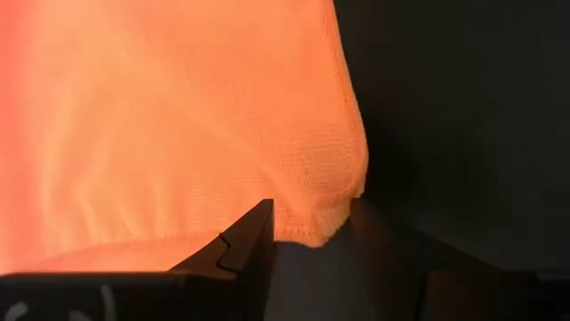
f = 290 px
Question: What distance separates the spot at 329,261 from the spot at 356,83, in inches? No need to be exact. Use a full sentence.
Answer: The distance separating the spot at 329,261 and the spot at 356,83 is roughly 3 in.

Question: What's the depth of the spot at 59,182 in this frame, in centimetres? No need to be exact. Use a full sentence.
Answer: From the viewpoint of this photo, the spot at 59,182 is 17 cm away.

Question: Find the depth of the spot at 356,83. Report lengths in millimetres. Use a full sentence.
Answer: In camera coordinates, the spot at 356,83 has a depth of 124 mm.

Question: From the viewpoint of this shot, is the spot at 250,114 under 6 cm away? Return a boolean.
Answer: False

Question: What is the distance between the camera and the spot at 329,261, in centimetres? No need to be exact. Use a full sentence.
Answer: From the viewpoint of this photo, the spot at 329,261 is 14 cm away.

